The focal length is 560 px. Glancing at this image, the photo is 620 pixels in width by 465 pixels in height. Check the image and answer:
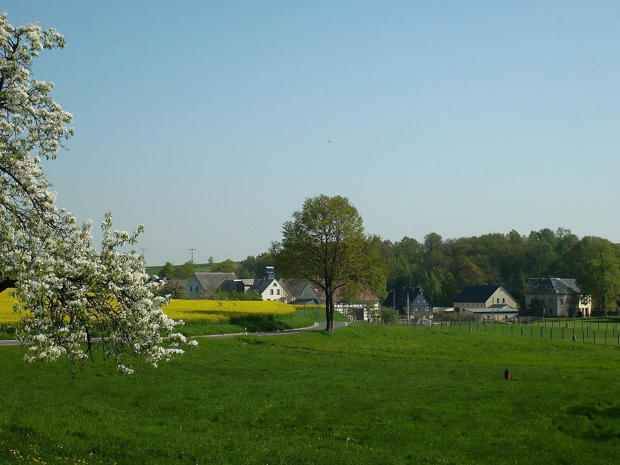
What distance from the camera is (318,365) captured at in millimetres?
33193

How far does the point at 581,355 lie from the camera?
46774 mm

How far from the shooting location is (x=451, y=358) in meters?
40.9

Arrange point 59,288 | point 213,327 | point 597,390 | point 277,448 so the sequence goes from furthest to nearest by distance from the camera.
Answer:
1. point 213,327
2. point 597,390
3. point 277,448
4. point 59,288

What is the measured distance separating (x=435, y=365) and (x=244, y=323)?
23928 mm

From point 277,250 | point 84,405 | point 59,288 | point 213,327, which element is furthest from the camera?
point 277,250

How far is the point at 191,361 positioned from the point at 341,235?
28.2 metres

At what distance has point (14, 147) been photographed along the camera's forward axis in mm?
11559

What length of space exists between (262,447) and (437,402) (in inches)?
360

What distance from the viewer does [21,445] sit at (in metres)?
13.6

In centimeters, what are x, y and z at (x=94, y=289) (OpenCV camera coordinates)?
(-431, 113, 1108)

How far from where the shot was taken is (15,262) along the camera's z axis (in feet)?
34.1

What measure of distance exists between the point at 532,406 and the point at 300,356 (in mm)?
18102

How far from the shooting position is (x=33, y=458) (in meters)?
12.6

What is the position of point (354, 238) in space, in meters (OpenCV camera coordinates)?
(4.56, 0.60, 56.93)

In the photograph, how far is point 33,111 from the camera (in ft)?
39.7

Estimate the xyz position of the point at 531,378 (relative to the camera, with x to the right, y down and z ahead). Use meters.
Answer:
(11.78, 7.77, 29.45)

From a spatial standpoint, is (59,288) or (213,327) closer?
(59,288)

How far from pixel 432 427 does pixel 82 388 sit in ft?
45.6

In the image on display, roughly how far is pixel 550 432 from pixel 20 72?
1804 cm

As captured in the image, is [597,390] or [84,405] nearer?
[84,405]

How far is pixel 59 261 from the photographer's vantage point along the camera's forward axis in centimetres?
1044

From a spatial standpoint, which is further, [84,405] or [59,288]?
[84,405]
